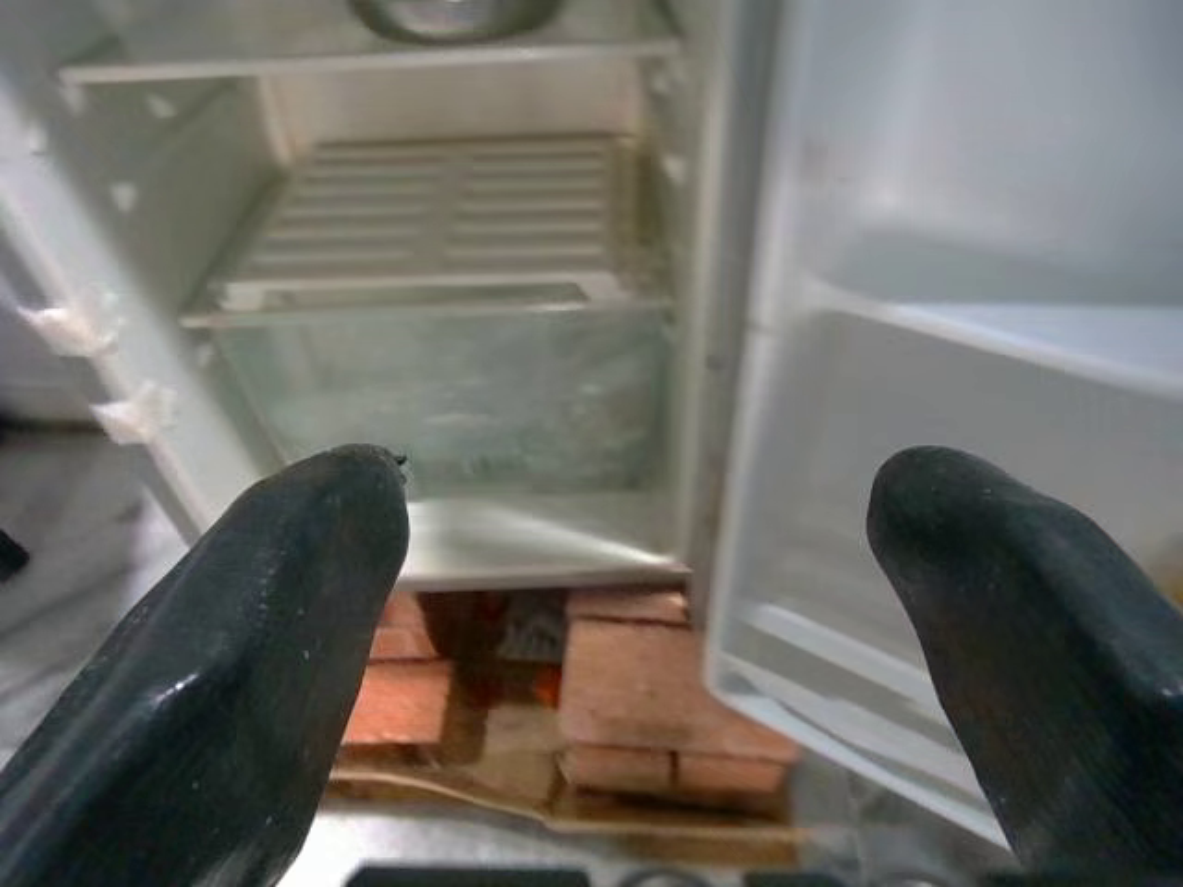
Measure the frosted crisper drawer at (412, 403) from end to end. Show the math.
Actual size ≈ 34.6 cm
Endpoints: (252, 403), (664, 403)
Size in the image = 664 - 252 = 412 px
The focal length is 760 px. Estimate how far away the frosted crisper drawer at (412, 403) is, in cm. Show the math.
Distance from the camera = focal length * actual size / size in the image = 760 * 34.6 / 412 = 63.8 cm
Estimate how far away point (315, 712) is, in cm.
7.4
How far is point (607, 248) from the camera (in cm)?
56.2
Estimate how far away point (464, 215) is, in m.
0.607
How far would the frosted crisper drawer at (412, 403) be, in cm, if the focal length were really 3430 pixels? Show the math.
Distance from the camera = focal length * actual size / size in the image = 3430 * 34.6 / 412 = 288.1 cm
